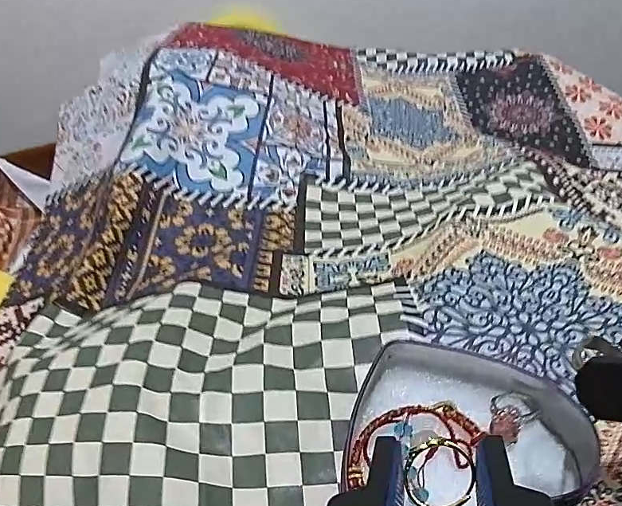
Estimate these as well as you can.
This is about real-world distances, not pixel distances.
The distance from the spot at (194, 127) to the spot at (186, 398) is 280 mm.
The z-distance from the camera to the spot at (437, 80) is 655 mm.
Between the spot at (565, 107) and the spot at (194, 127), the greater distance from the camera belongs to the spot at (565, 107).
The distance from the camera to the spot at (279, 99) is 470 mm.
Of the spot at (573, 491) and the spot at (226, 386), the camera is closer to the spot at (573, 491).
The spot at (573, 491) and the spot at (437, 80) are 619 mm apart.
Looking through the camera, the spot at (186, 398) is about 209 mm away.
